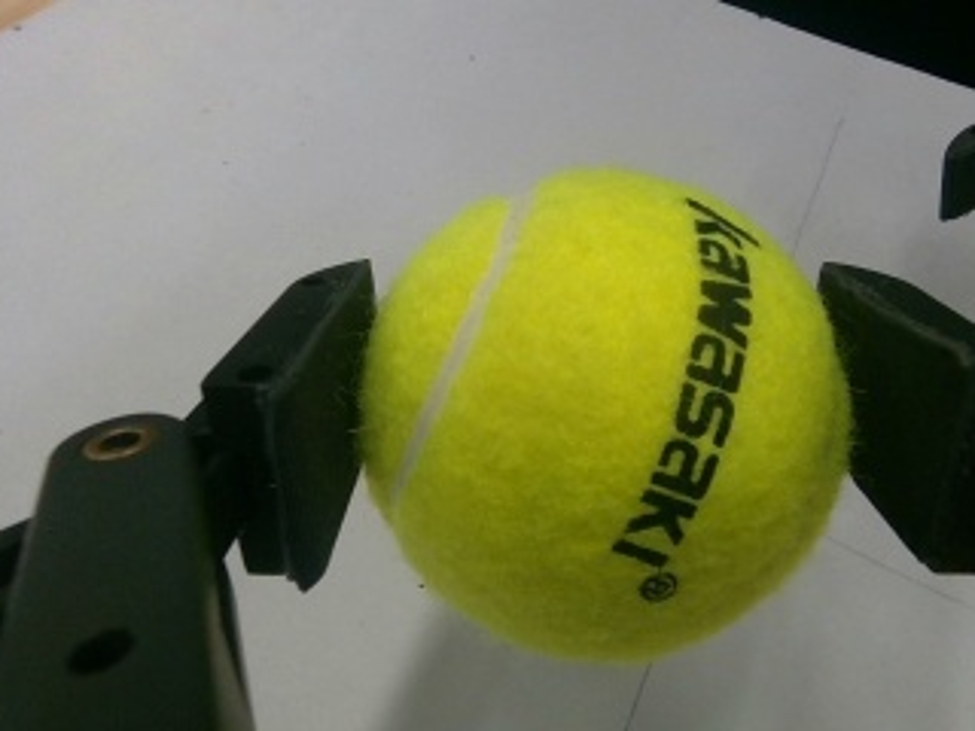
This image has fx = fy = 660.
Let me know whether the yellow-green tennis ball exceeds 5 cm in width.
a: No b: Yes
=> b: Yes
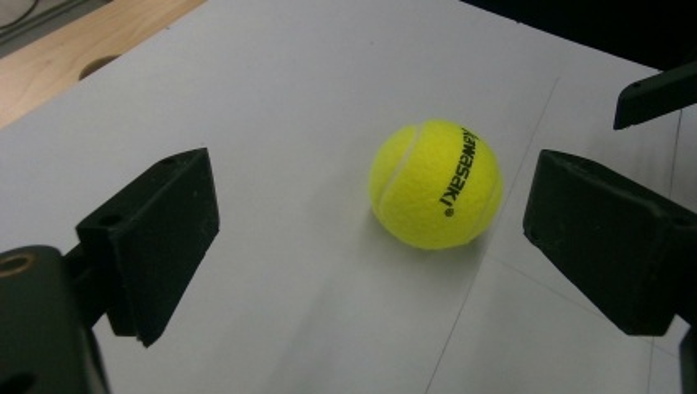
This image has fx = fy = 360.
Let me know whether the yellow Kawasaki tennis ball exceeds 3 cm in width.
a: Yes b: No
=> a: Yes
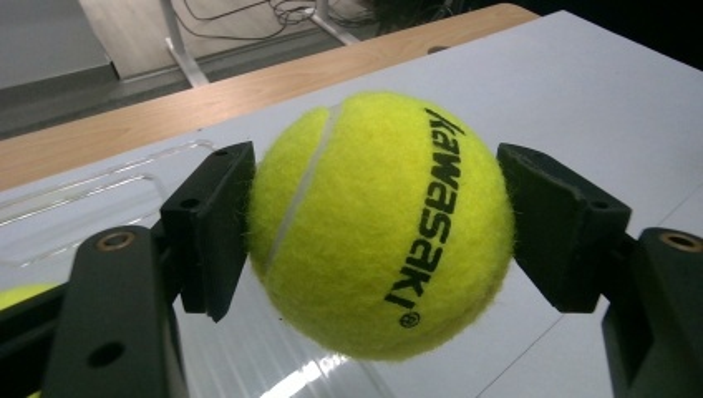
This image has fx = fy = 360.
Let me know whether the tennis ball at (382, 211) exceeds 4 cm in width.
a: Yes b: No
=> a: Yes
